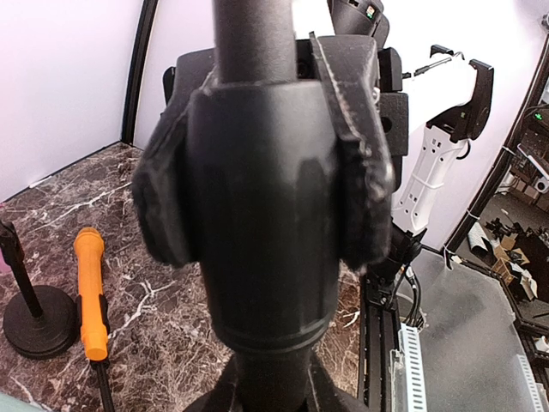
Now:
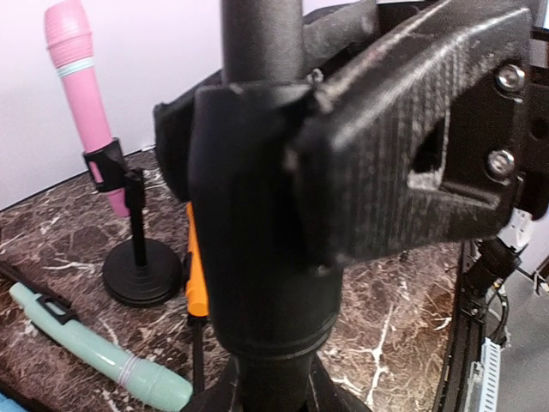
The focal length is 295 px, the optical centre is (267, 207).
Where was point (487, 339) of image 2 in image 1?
[402, 324]
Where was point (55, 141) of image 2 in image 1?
out of view
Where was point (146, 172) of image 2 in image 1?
[33, 211]
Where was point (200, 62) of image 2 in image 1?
[78, 86]
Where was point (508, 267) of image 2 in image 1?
[407, 252]
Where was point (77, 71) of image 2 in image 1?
out of view
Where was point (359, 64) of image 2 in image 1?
moved
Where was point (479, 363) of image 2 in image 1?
[397, 350]
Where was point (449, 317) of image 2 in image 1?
[358, 311]
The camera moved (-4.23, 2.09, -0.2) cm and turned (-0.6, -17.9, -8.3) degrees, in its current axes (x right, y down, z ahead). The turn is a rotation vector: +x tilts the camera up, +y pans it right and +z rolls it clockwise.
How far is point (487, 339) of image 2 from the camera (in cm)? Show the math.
Same point in image 1: (402, 324)
Lens distortion: too large to triangulate
Estimated depth ≈ 39.2 cm
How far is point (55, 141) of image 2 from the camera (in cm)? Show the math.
Same point in image 1: out of view, so can't triangulate
Estimated depth ≈ 43.7 cm
